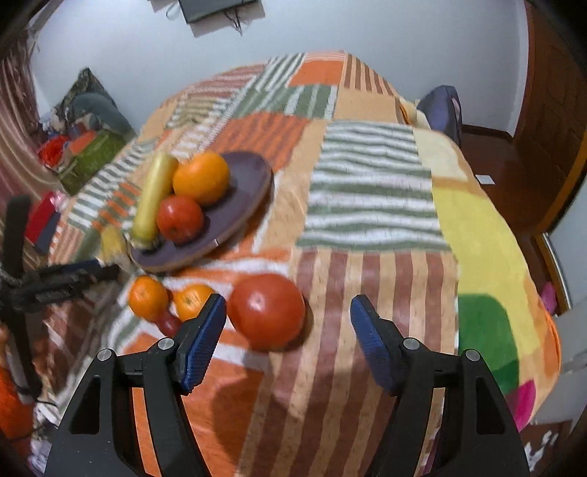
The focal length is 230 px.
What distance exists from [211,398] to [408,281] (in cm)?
15.5

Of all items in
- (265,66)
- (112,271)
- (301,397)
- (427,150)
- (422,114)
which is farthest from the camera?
(265,66)

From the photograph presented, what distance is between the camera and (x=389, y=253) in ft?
0.503

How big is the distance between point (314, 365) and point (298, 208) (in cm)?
14.2

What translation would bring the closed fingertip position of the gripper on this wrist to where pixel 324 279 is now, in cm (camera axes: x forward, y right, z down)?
(2.6, 2.5, -1.1)

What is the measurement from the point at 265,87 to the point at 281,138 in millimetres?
249

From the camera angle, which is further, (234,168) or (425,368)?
(234,168)

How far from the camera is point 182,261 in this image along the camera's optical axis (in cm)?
18.1

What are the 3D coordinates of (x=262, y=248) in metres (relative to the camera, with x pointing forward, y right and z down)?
(0.194, -0.021, 0.004)

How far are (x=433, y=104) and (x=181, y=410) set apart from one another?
1.480 m

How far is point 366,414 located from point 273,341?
7.7cm

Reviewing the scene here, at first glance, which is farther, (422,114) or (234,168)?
(422,114)

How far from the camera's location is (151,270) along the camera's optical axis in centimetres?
18.8

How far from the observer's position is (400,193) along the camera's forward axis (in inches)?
7.83

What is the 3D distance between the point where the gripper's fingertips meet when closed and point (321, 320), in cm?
3.3

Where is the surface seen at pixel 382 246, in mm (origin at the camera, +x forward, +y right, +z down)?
(164, 73, 2)

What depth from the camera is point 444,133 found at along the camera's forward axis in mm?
928

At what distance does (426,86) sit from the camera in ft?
3.161

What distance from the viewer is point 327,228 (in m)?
0.197

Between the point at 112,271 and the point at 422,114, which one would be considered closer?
the point at 112,271

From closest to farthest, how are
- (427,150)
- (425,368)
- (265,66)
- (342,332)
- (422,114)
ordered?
(425,368), (342,332), (427,150), (422,114), (265,66)

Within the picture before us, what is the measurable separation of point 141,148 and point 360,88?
1.750 feet

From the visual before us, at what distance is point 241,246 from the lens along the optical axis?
199mm

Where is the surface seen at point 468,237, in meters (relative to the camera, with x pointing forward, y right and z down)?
(0.168, 0.176, -0.006)

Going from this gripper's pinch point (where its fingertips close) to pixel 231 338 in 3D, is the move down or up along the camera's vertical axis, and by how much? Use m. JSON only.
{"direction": "down", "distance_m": 0.031}

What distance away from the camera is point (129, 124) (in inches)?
45.65

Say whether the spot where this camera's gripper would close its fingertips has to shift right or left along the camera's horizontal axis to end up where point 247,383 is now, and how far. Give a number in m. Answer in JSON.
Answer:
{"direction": "left", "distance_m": 0.027}
